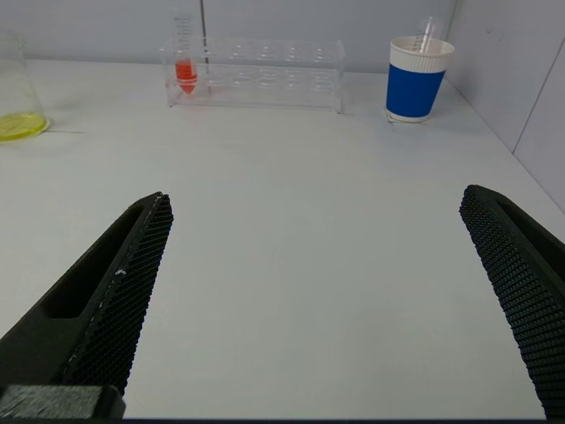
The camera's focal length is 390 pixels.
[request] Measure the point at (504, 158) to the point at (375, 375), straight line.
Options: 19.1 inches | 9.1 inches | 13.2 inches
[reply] 13.2 inches
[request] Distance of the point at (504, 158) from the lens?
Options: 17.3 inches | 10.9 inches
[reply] 17.3 inches
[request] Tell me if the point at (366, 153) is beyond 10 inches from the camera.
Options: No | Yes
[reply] Yes
